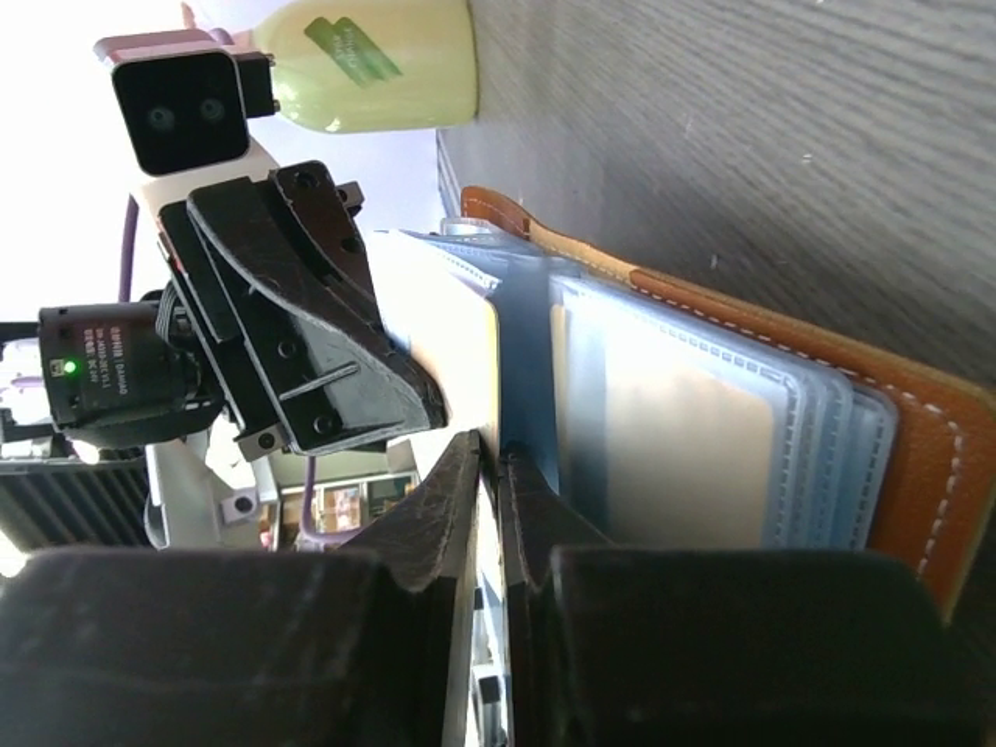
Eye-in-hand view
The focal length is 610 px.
How far are the gripper fingertips from the card holder @ (939, 481)? Tell me briefly.
Answer: Distance from the fingertips to the card holder @ (939, 481): 3.8 inches.
